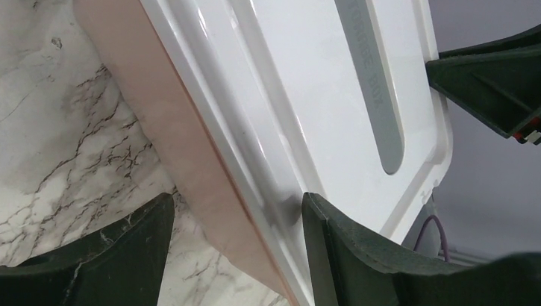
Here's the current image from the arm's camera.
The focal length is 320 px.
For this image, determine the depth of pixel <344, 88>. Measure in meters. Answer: 0.177 m.
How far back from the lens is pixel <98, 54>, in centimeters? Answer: 23.1 cm.
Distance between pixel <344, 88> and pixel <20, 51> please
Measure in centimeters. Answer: 20.4 cm.
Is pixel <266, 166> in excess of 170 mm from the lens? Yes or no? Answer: No.
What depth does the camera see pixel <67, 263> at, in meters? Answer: 0.067 m.
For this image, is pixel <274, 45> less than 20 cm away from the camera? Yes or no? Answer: Yes.
